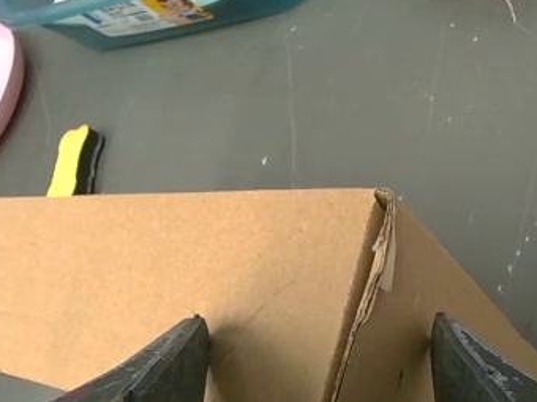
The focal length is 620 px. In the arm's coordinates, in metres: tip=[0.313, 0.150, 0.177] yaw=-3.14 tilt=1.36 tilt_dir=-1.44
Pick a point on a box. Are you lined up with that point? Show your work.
Box: at (316, 286)
Spot straight below the gripper: (320, 331)
Offset right in the image ≈ 0.009 m
Offset up in the image ≈ 0.004 m
Image right, in the arm's axes = (cos(yaw), sin(yaw)) = (cos(-3.14), sin(-3.14)) = (-1.000, -0.002)
Image up, in the arm's axes = (-sin(yaw), cos(yaw)) = (0.002, -1.000)
Move = offset right × image right + offset up × image up = 0.009 × (-1.000, -0.002) + 0.004 × (0.002, -1.000) = (-0.009, -0.004) m
Goal = tip + move = (0.313, 0.150) + (-0.009, -0.004) = (0.304, 0.146) m
Distance to move = √((-0.009)² + (-0.004)²) = 0.010 m
Lined up (within 0.02 m)? 0.010 < 0.02, so yes
